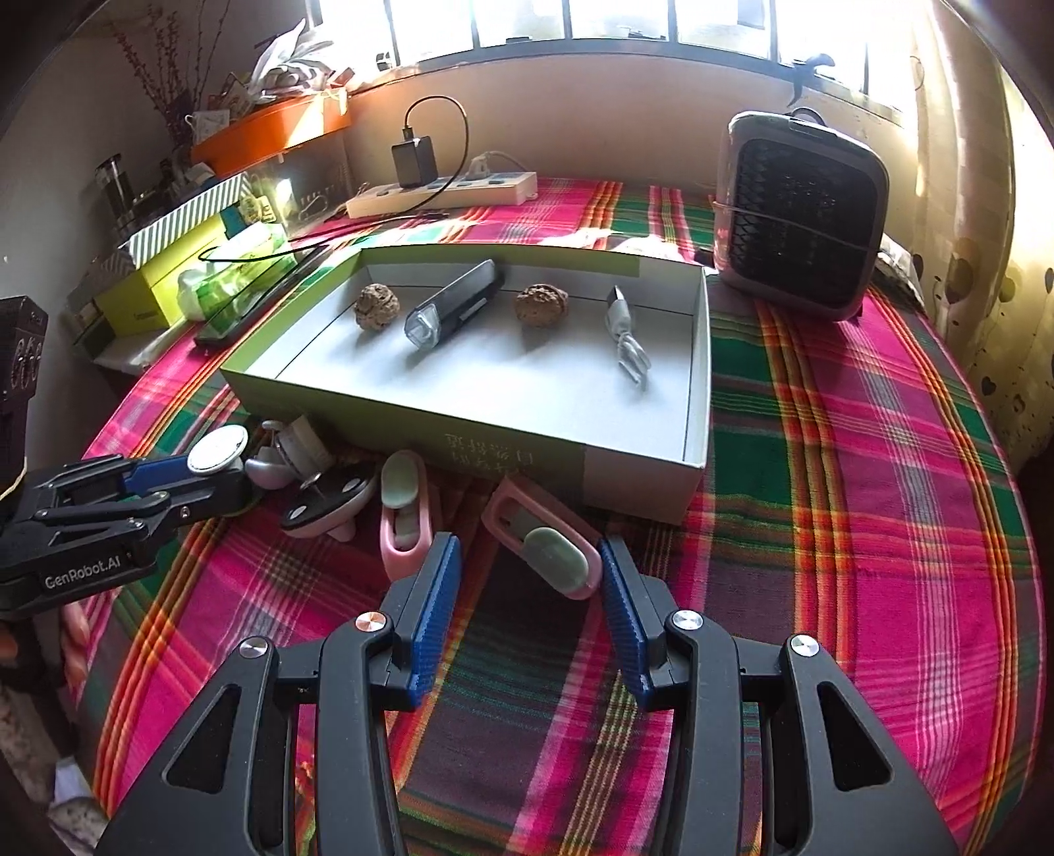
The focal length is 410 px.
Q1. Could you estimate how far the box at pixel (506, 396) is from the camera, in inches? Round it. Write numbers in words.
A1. eight inches

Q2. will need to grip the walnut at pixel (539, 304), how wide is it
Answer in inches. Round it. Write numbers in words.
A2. one inch

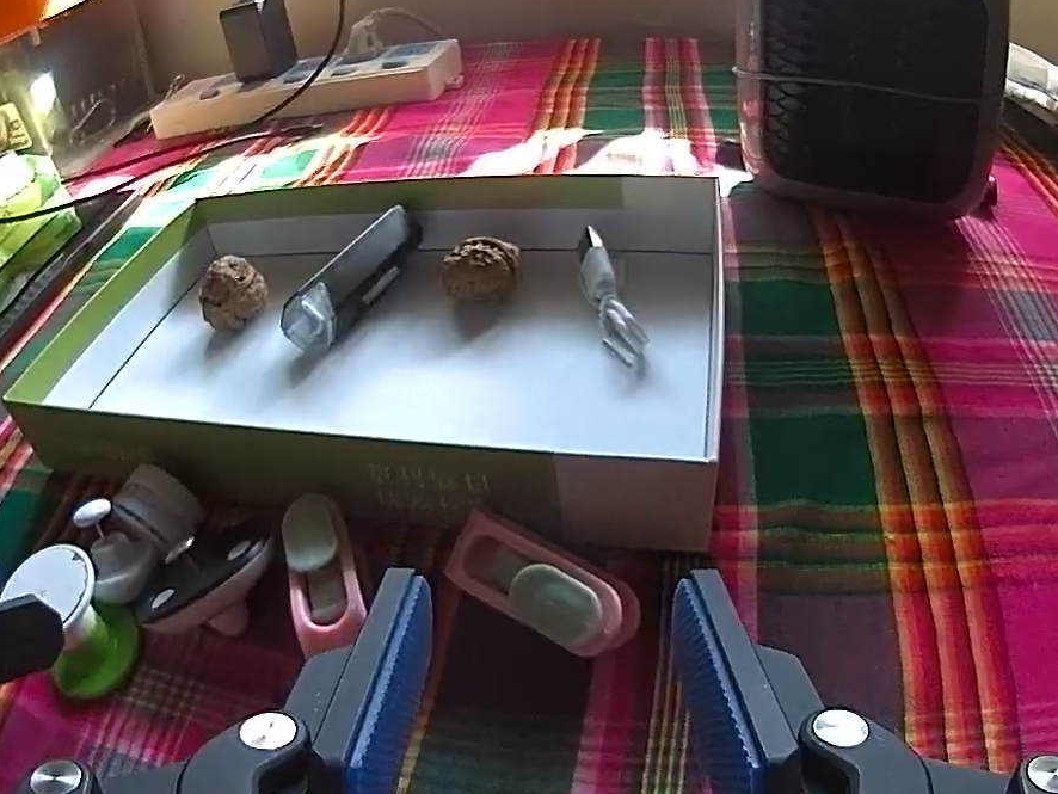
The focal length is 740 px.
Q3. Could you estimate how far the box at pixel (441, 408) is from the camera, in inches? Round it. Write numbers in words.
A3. nine inches

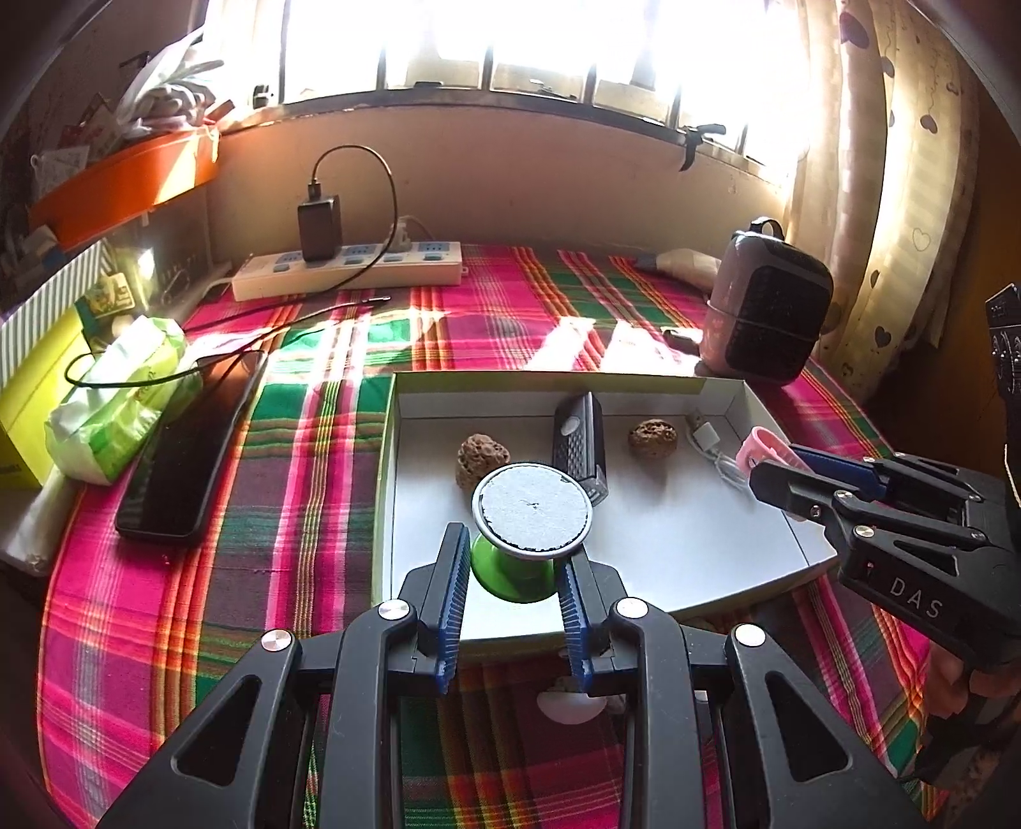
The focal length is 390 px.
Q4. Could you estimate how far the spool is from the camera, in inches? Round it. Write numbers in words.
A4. four inches

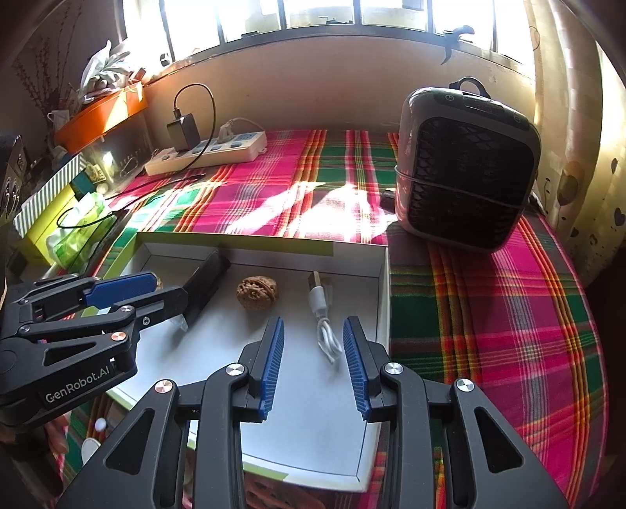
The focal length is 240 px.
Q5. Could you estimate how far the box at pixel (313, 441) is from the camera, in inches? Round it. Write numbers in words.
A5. four inches

